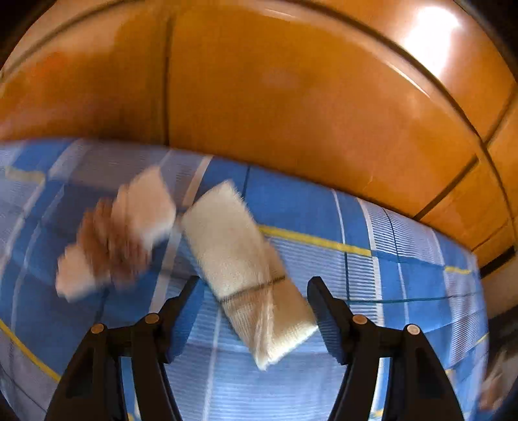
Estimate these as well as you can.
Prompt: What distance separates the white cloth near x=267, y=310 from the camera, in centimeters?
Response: 10.5

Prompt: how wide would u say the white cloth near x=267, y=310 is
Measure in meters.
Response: 0.046

